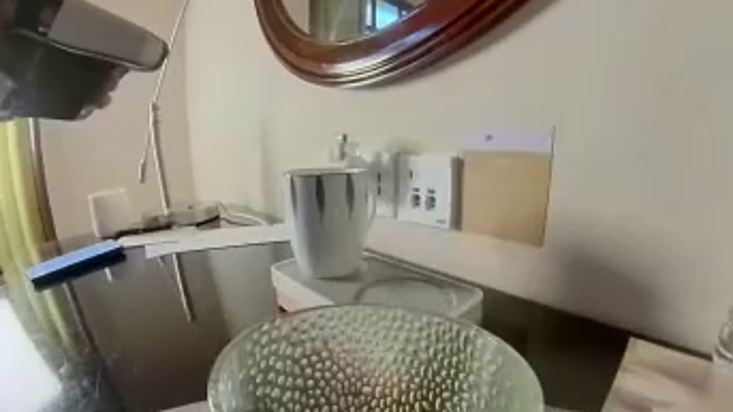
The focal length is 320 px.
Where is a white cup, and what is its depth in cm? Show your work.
Pixel: (330, 203)
Endpoints: (287, 222), (370, 222)
Size in the image = 370 - 287 = 83 px
Real size ~ 7.1 cm
Depth = focal length * real size / size in the image = 320 * 7.1 / 83 = 27.4 cm
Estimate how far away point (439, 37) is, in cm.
31.2
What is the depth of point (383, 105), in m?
0.422
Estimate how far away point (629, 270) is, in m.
0.245
